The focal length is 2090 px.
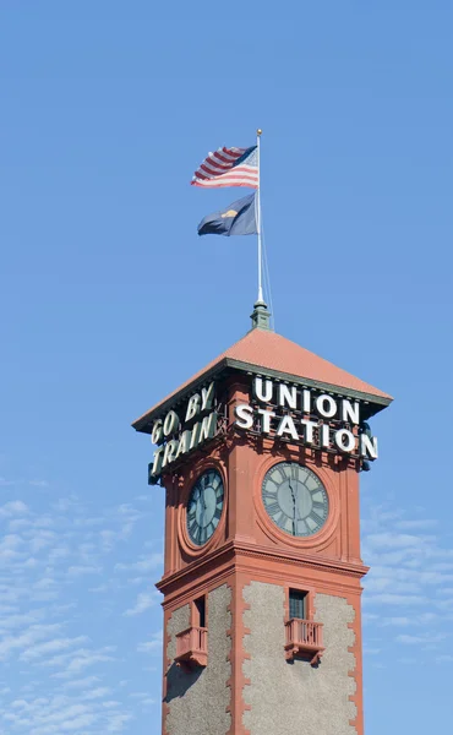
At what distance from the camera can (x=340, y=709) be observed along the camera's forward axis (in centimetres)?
7919

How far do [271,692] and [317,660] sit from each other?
2538 millimetres

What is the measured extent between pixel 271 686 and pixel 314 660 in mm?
2250

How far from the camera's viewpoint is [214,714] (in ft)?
257

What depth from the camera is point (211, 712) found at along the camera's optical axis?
258ft

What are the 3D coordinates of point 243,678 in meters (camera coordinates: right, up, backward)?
(0.61, -11.51, -77.50)

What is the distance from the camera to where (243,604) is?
7906cm

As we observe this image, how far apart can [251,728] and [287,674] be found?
291cm

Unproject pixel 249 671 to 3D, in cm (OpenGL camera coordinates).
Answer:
(84, -1132, -7781)

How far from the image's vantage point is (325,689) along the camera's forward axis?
79188 mm

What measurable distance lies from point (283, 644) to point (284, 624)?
0.88 metres

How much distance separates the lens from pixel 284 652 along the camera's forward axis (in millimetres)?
79000

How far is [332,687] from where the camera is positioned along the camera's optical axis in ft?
260

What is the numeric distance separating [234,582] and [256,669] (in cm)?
347

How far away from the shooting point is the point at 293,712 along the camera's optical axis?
77938mm

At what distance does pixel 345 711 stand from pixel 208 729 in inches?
208

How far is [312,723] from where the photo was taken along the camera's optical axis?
78188mm

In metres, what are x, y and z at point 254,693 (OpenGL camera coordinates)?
(1.02, -12.09, -77.44)
